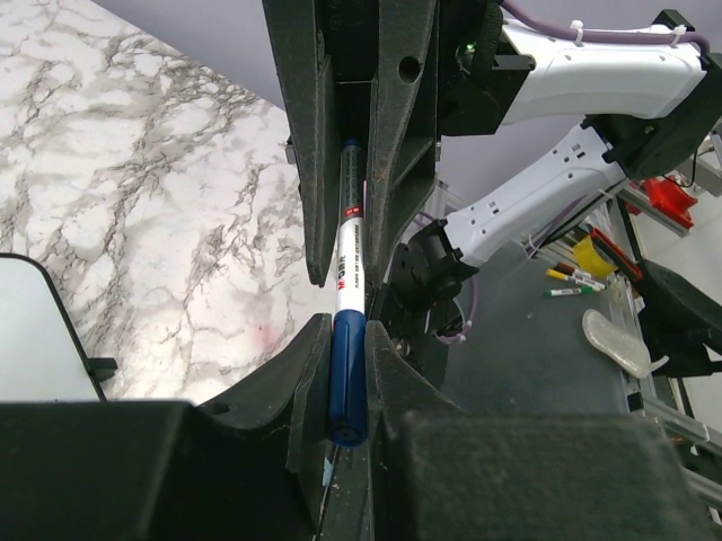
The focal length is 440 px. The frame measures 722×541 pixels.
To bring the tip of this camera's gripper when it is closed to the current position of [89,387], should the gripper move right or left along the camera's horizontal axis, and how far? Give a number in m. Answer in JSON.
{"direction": "left", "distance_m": 0.239}

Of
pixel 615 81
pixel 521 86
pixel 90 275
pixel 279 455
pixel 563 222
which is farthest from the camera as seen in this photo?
pixel 563 222

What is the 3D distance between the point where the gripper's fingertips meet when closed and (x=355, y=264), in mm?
25

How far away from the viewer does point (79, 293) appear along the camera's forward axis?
0.461 metres

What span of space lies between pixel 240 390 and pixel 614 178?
0.474 metres

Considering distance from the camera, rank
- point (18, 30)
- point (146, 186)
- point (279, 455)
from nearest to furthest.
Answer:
1. point (279, 455)
2. point (146, 186)
3. point (18, 30)

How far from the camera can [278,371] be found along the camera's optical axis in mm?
96

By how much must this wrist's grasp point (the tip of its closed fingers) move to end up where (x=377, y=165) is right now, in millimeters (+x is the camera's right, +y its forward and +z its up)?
(11, 14, 60)

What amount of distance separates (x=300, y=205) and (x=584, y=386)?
1.848 feet

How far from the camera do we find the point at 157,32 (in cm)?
73.8

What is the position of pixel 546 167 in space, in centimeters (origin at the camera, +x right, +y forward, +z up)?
(19.9, 47.9, 11.8)

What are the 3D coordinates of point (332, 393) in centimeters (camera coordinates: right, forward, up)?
(-0.9, 12.5, -3.3)

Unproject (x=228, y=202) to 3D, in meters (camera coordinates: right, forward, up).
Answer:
(-0.189, 0.615, 0.103)

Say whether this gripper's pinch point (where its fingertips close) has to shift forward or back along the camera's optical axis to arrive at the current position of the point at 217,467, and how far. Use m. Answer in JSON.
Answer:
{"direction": "back", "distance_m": 0.104}

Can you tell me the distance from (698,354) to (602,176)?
0.795 meters

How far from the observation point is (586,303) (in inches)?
34.70

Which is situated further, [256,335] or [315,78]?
[256,335]

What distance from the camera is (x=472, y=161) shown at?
81.9 centimetres

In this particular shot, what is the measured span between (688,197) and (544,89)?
4.035ft

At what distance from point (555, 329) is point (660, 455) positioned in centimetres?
83.2

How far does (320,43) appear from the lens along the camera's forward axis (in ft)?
0.567

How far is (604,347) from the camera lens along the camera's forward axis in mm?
806

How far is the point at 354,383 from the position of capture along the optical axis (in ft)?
0.414

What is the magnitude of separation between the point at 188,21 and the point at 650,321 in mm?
1136

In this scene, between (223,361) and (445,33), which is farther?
(223,361)

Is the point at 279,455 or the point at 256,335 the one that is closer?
the point at 279,455

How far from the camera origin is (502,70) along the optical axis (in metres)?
0.284
